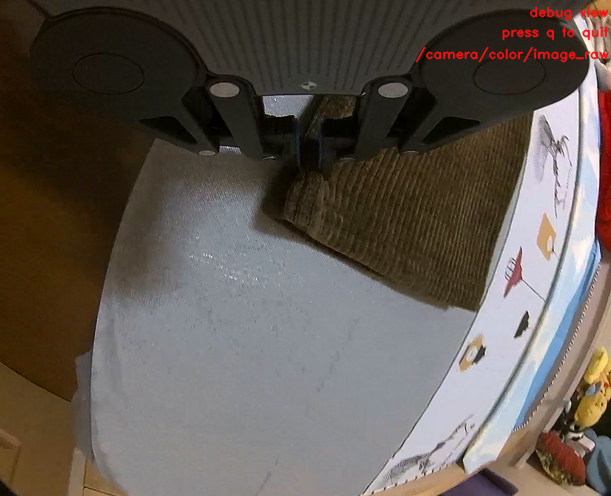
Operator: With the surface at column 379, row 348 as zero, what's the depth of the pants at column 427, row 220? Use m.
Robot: -0.053 m
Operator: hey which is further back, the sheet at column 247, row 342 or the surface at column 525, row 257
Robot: the surface at column 525, row 257
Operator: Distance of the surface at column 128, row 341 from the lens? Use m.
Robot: 0.153 m
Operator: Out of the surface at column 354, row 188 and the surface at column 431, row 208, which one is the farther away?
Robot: the surface at column 431, row 208
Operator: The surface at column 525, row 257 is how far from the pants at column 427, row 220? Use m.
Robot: 0.292 m
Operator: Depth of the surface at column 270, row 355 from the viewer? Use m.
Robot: 0.197 m
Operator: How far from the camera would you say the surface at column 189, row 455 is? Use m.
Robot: 0.188 m
